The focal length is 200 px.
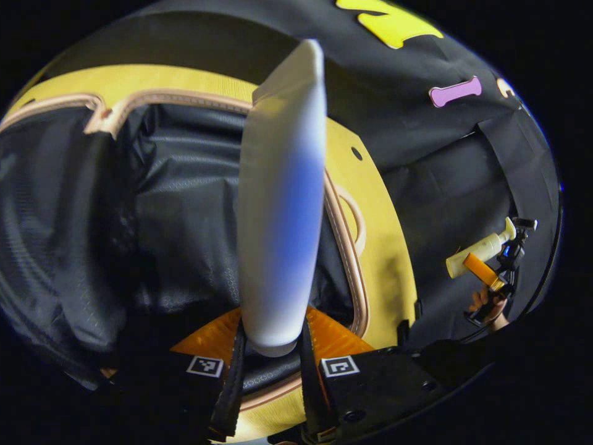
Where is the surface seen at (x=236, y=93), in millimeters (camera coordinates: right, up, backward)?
(-107, 286, -287)

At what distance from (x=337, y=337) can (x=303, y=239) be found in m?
0.08

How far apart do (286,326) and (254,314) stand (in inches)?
0.73

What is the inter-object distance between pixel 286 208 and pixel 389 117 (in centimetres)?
68.7

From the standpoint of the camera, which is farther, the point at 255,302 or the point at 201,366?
the point at 255,302

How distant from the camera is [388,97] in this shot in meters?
0.42

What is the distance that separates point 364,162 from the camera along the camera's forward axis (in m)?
0.56

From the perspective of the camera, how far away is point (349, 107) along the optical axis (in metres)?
0.47

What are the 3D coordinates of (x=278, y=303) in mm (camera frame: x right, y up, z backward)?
(-8, -43, -84)

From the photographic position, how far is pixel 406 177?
830 millimetres

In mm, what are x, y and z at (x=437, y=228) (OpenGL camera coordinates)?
(694, -29, -776)

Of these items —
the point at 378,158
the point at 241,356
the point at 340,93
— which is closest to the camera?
the point at 241,356

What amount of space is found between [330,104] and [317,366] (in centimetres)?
58.4

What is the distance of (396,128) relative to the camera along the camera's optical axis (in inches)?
23.01

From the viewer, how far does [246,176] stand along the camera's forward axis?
0.08m

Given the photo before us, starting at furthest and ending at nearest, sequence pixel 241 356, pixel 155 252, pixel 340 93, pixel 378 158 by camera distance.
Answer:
1. pixel 378 158
2. pixel 340 93
3. pixel 155 252
4. pixel 241 356

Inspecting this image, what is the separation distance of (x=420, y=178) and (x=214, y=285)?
3.206 feet

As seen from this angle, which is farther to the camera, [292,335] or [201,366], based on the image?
[292,335]

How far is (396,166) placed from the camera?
0.82 m

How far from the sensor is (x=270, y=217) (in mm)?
72

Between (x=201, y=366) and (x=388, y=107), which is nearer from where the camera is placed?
(x=201, y=366)

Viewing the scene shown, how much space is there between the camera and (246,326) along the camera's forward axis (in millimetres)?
98
